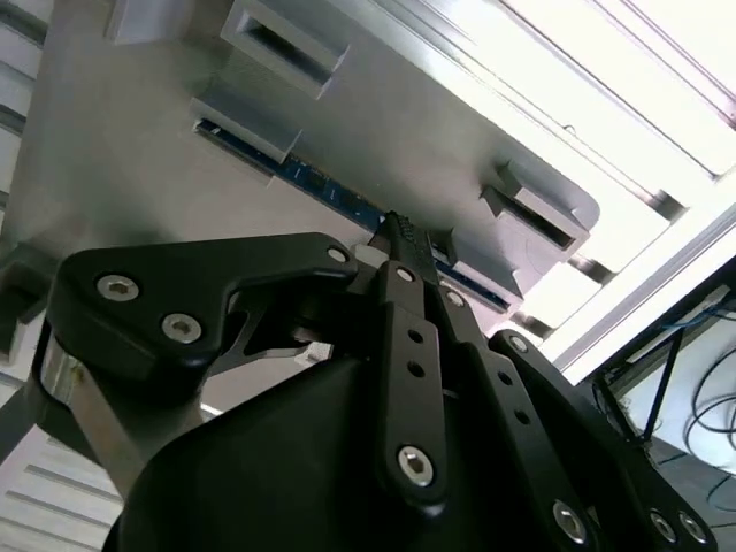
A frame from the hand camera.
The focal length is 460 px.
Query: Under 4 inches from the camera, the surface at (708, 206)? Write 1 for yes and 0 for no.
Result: 0
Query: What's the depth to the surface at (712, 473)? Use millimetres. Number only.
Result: 1544
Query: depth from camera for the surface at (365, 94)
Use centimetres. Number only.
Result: 17
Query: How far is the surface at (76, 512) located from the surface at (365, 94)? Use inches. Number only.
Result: 14
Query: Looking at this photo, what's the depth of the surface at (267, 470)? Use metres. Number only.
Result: 0.06
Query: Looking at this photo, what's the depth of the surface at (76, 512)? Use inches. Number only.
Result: 13
